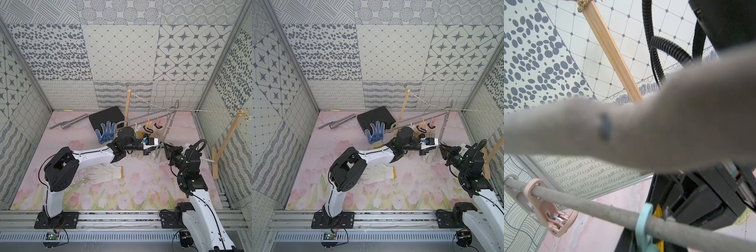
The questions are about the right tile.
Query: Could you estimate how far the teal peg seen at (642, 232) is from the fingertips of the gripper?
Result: roughly 3.2 centimeters
